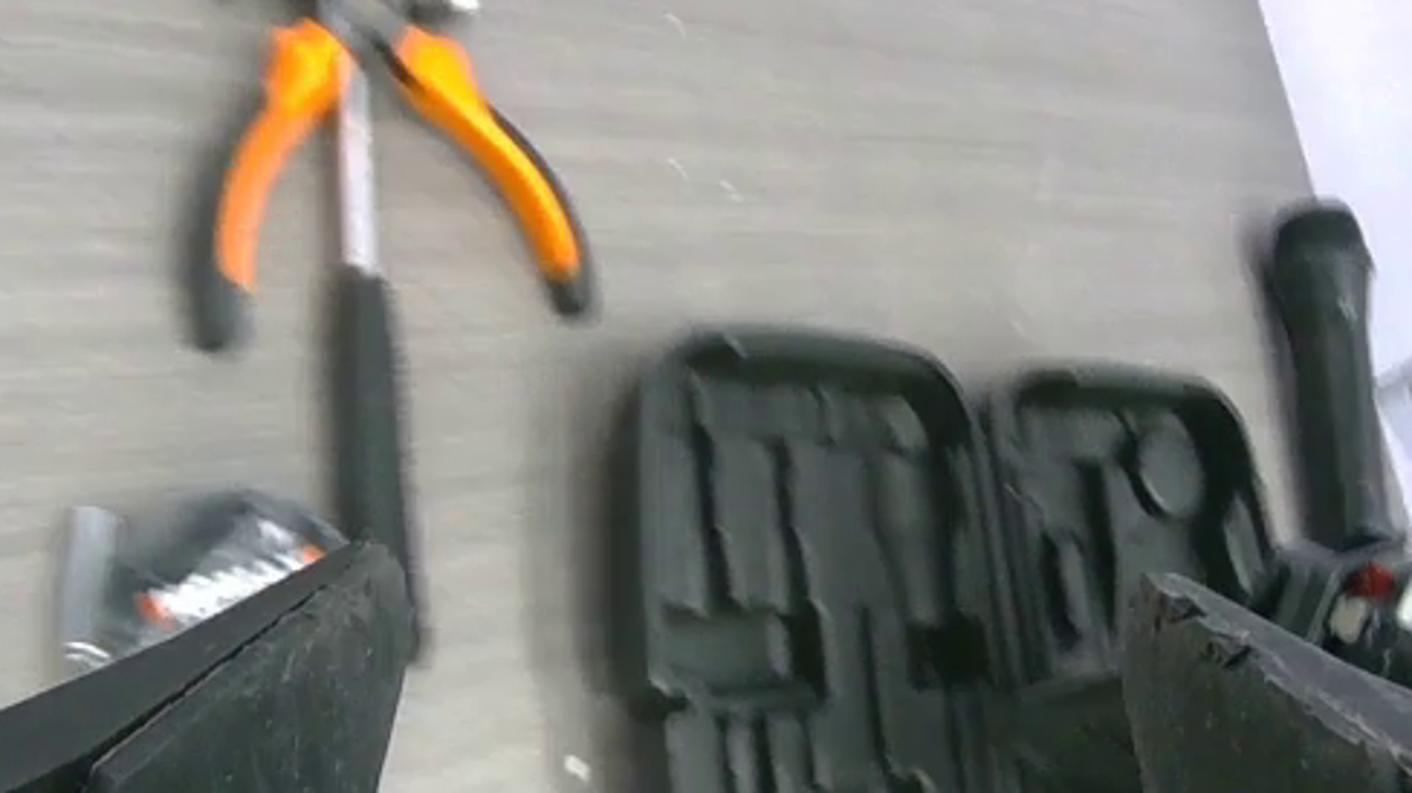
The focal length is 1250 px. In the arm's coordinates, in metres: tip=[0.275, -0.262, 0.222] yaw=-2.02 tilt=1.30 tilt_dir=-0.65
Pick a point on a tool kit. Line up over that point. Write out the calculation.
Tool kit: at (886, 533)
Going straight down, the gripper lands at: (269, 768)
Offset right in the image ≈ 0.181 m
Offset up in the image ≈ 0.086 m
Image right, in the arm's axes = (cos(yaw), sin(yaw)) = (cos(-2.02), sin(-2.02)) = (-0.434, -0.901)
Image up, in the arm's axes = (-sin(yaw), cos(yaw)) = (0.901, -0.434)
Move = offset right × image right + offset up × image up = 0.181 × (-0.434, -0.901) + 0.086 × (0.901, -0.434) = (-0.001, -0.200) m
New position = tip + move = (0.275, -0.262) + (-0.001, -0.200) = (0.274, -0.462) m
Distance to move = √((-0.001)² + (-0.200)²) = 0.200 m
Lined up before the move (within 0.02 m)? 0.200 ≥ 0.02, so no
